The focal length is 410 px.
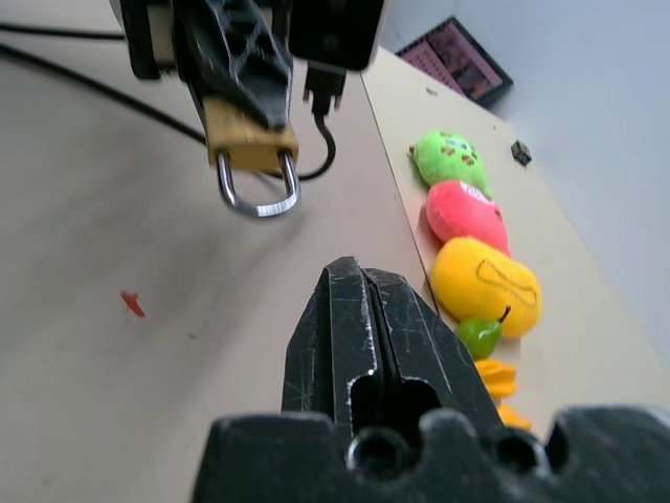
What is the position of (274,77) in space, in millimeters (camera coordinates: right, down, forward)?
(-20, -61, 146)

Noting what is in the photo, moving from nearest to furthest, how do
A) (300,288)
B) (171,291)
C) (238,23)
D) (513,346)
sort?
1. (238,23)
2. (171,291)
3. (300,288)
4. (513,346)

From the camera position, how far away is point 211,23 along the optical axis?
5.39 inches

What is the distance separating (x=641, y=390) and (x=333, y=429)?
0.526 m

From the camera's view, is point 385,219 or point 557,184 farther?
point 557,184

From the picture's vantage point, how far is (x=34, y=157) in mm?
214

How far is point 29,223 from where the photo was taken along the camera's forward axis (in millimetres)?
193

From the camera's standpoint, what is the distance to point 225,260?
0.804ft

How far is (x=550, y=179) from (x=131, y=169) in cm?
68.0

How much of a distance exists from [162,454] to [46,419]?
0.045m

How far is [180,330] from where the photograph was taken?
20.3 centimetres

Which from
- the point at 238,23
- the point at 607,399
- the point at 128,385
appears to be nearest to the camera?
the point at 238,23

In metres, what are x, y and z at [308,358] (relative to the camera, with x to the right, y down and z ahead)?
(-0.004, 0.018, 0.067)

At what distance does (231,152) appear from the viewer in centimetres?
13.2

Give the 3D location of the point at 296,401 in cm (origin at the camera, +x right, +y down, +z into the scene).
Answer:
(-0.5, 2.3, 6.1)

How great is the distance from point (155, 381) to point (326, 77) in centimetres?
16.6

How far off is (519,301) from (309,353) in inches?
11.66

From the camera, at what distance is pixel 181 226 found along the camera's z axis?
24.2cm

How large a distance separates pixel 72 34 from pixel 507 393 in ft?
1.255

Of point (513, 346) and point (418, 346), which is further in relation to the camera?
point (513, 346)

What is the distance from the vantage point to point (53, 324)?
0.571 ft

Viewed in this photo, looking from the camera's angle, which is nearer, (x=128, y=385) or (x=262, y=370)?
(x=128, y=385)

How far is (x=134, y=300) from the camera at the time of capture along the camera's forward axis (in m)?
0.200
